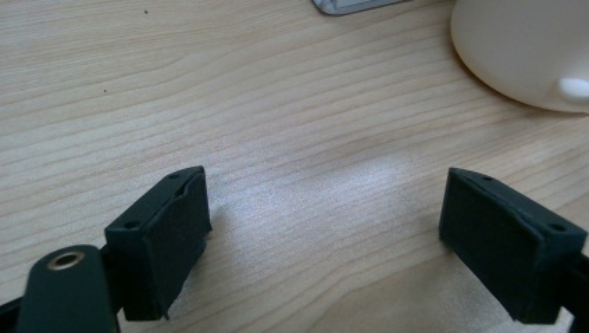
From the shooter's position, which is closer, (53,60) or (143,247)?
(143,247)

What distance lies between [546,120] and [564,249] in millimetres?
91

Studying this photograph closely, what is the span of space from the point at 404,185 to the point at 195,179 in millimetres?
74

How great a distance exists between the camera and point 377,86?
0.438 feet

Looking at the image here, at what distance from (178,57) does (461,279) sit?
14.6 centimetres

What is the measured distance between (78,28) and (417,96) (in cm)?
16.8

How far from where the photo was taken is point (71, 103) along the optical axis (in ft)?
0.419

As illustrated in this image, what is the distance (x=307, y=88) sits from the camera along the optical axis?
0.133 metres

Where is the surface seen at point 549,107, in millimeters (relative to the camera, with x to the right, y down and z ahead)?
(102, -24, 120)

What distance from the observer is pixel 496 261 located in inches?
2.78

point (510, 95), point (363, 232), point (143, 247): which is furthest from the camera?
point (510, 95)

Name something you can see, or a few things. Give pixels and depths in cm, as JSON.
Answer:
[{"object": "mug", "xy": [521, 47], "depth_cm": 11.1}]

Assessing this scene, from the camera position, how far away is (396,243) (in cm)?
10.1

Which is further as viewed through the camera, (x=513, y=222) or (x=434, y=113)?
(x=434, y=113)

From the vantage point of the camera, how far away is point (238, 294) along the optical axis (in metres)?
0.093

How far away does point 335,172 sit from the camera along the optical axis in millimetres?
113

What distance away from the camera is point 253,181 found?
0.111 metres

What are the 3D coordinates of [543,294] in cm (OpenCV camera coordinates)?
(5.2, 2.7, 6.2)
